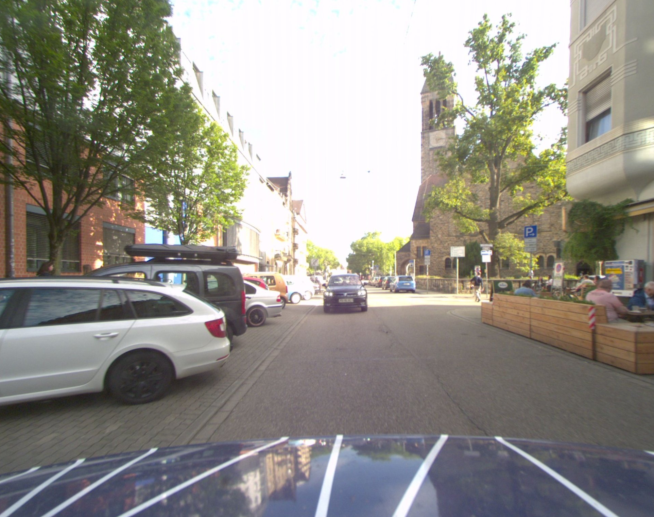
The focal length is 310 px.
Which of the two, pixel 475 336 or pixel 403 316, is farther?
pixel 403 316

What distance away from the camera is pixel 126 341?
3592 millimetres

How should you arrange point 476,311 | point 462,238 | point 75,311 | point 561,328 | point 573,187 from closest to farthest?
point 75,311
point 561,328
point 573,187
point 476,311
point 462,238

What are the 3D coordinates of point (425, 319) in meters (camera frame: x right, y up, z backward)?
(3.48, -2.17, -10.63)

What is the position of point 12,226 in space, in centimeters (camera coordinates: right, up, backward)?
(-1109, 108, -1157)

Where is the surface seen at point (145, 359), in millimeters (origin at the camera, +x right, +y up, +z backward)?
(-2107, -1178, -3636)

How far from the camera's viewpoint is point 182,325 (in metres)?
3.96

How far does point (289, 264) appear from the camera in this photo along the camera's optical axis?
66.9 meters

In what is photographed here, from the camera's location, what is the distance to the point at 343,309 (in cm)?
1471

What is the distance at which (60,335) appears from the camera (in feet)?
11.0

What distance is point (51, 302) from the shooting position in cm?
347

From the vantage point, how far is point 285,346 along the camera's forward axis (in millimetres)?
7369

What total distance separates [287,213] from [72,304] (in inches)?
2426

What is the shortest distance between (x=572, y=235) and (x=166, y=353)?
11.2m

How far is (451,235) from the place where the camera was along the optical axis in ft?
134

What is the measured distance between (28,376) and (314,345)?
5093 millimetres

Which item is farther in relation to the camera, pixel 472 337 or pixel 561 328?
pixel 472 337

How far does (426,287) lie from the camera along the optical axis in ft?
100

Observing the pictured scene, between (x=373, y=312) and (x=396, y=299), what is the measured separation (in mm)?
7426

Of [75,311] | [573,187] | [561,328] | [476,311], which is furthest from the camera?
[476,311]

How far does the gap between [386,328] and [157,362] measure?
6.92m

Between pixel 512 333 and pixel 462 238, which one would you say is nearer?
pixel 512 333

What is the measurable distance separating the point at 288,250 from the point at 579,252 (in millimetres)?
57324
